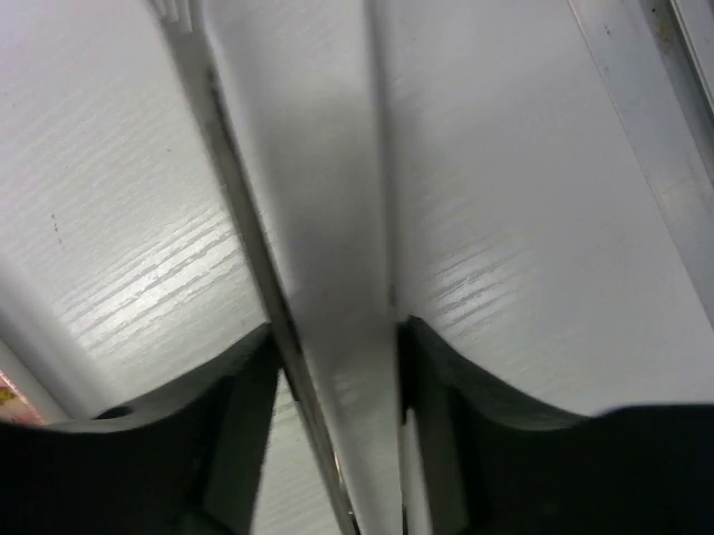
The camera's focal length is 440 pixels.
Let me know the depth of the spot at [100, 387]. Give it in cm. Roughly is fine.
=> Depth: 16 cm.
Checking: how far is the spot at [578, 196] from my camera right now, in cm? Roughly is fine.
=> That's 14 cm.
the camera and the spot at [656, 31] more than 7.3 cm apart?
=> Yes.
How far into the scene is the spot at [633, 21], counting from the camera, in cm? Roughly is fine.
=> That's 13 cm.
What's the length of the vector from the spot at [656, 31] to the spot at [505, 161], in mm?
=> roughly 60 mm
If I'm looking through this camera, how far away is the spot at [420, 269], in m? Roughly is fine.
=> I'd say 0.15 m.
